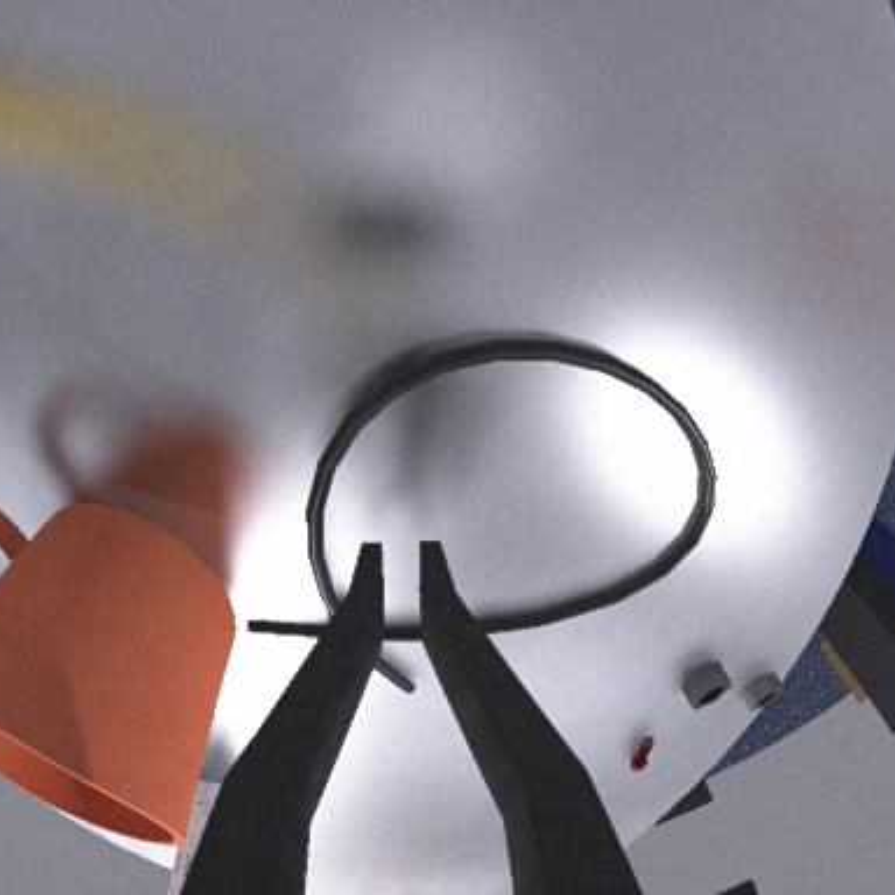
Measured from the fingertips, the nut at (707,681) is 19.3 centimeters away.
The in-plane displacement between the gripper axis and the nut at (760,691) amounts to 23.7 centimeters to the right and 15.5 centimeters down.
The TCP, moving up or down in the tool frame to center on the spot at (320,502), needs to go 1.6 centimeters up.
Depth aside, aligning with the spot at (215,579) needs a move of 6.1 centimeters to the left and 1.7 centimeters down.
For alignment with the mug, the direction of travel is left.
